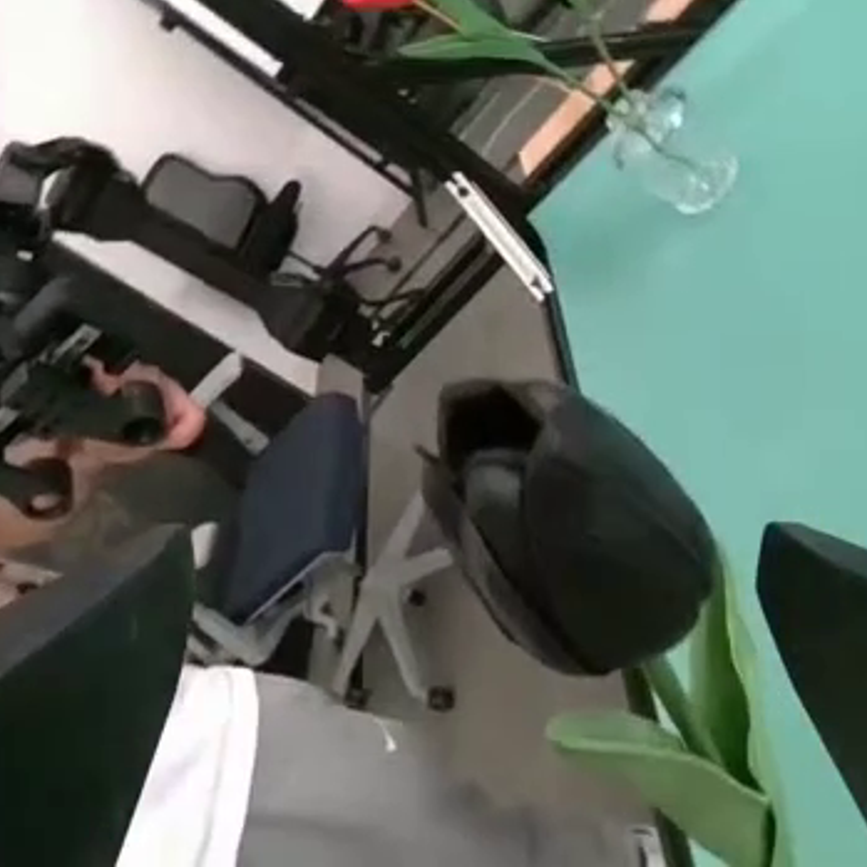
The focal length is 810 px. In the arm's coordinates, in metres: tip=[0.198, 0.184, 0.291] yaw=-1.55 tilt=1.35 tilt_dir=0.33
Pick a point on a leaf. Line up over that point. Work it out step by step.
Leaf: pixel (619, 744)
Going straight down, the gripper lands at: (726, 669)
Error right in the image ≈ -0.008 m
Error up in the image ≈ -0.015 m
Image right, in the arm's axes = (cos(yaw), sin(yaw)) = (cos(-1.55), sin(-1.55)) = (0.021, -1.000)
Image up, in the arm's axes = (-sin(yaw), cos(yaw)) = (1.000, 0.021)
Move = error right × image right + error up × image up = -0.008 × (0.021, -1.000) + (-0.015) × (1.000, 0.021) = (-0.015, 0.008) m
New position = tip + move = (0.198, 0.184) + (-0.015, 0.008) = (0.183, 0.192) m
Distance to move = √((-0.015)² + 0.008²) = 0.017 m
Lined up already (within 0.02 m)? 0.017 < 0.02, so yes
